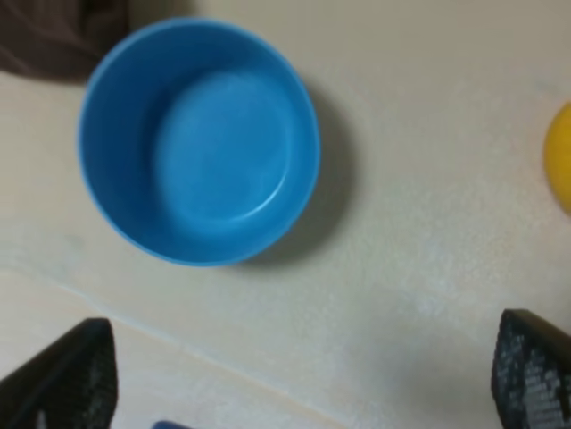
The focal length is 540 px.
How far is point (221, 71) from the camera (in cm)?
29.5
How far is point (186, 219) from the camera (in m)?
0.309
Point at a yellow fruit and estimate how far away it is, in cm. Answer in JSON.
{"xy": [558, 142], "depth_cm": 28.3}
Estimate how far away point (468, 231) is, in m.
0.314
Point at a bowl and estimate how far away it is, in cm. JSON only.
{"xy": [199, 130], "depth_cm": 30.2}
